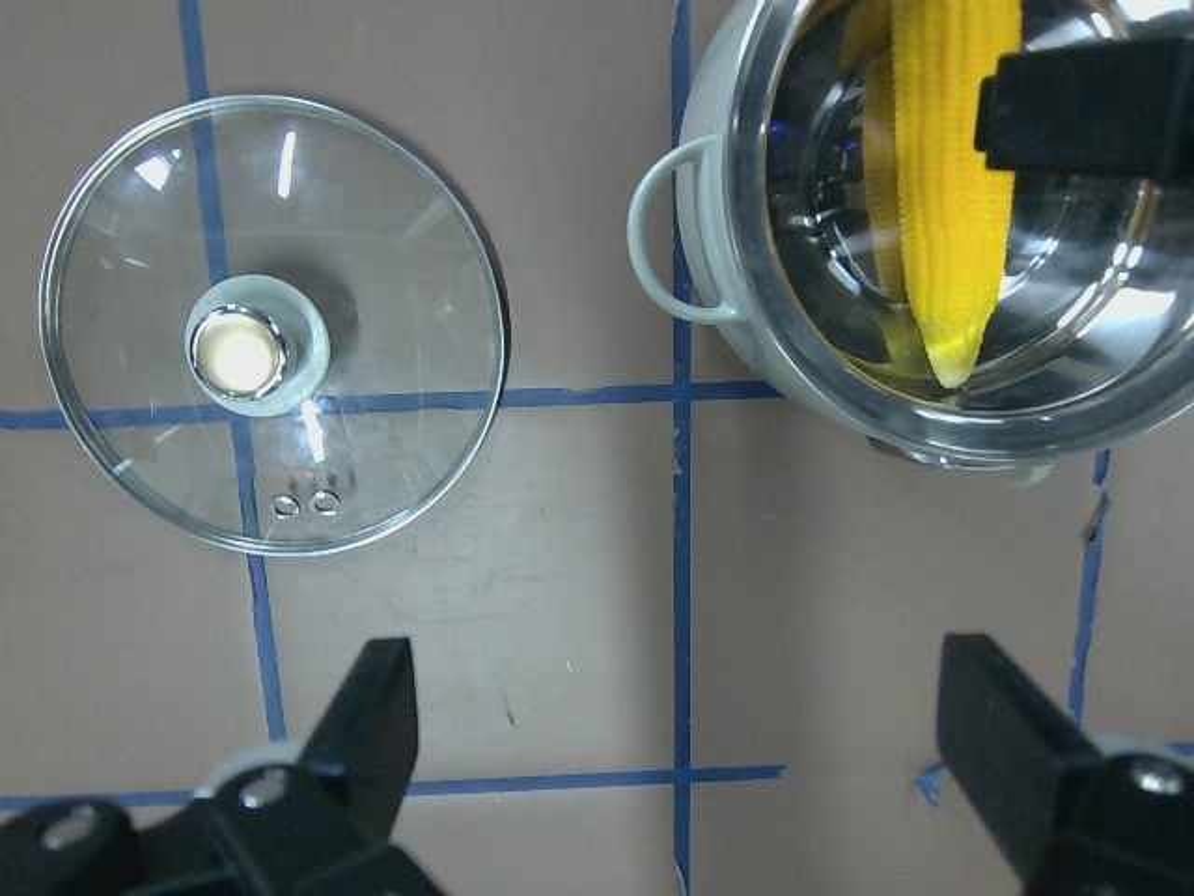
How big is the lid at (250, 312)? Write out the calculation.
Physical size ≈ 23.8 cm
Opposite edges: (65, 204), (478, 445)
Size in the image = √((478 - 65)² + (445 - 204)²) = 478 px
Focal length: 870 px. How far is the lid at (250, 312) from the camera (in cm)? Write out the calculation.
Distance = focal length · physical size / size in the image = 870 · 23.8 / 478 = 43.3 cm
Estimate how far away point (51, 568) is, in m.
0.484
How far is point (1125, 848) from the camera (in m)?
0.086
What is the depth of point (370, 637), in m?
0.501
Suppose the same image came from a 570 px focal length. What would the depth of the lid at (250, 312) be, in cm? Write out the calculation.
Distance = focal length · physical size / size in the image = 570 · 23.8 / 478 = 28.4 cm
